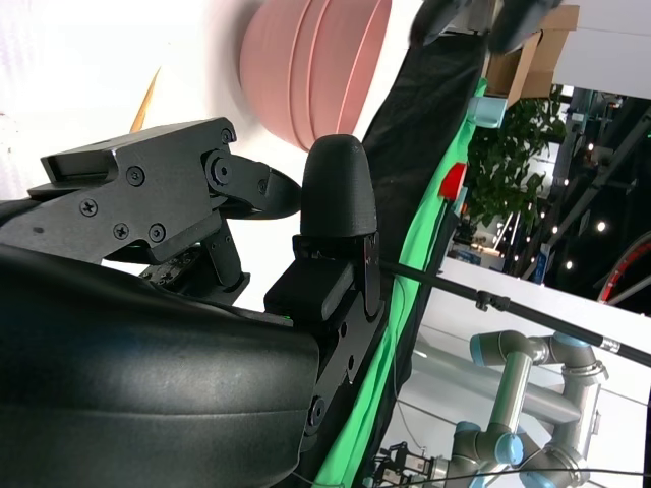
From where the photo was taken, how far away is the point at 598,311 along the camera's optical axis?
1.631 m

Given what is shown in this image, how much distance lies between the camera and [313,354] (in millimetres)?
88

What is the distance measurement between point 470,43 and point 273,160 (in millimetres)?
875

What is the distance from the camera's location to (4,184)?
172 millimetres

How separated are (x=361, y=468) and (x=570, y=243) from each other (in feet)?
15.481

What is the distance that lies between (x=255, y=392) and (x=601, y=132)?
217.49 inches

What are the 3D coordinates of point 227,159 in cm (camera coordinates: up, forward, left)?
(2.3, 10.3, 2.6)

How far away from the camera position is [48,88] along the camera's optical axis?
178mm

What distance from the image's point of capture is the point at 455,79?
100.7cm

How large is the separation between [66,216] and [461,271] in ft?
5.890

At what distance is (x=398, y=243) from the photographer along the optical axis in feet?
3.166

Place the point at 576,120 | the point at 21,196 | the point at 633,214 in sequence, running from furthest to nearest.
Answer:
the point at 576,120, the point at 633,214, the point at 21,196

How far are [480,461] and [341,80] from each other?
1.355m

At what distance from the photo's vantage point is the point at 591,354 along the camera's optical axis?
4.804 feet

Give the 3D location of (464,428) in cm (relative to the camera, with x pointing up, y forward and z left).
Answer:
(-60.4, 131.8, -45.0)

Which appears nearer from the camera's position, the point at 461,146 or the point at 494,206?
the point at 461,146

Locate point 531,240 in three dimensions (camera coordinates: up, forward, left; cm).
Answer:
(7.2, 489.6, -249.3)

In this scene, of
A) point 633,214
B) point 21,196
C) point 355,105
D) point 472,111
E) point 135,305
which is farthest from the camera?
point 633,214

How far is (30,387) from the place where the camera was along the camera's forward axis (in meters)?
0.048

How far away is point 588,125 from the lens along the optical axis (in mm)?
4604

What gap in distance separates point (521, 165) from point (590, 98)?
1.770m

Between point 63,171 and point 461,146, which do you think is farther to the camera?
point 461,146

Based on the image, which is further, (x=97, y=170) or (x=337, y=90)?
(x=337, y=90)
